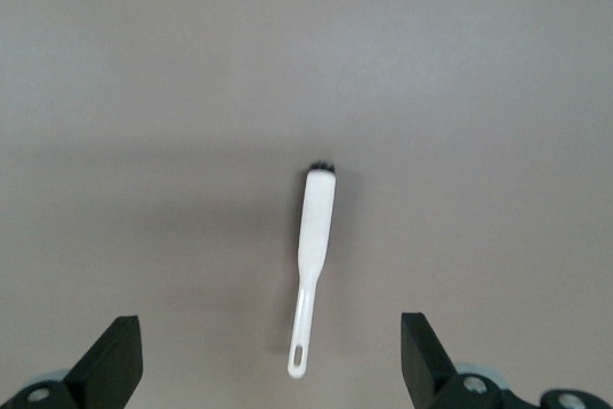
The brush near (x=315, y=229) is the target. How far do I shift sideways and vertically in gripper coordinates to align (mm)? Right: 35 mm, then down: 82 mm.
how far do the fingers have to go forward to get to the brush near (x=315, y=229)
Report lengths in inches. ~16.8 in.
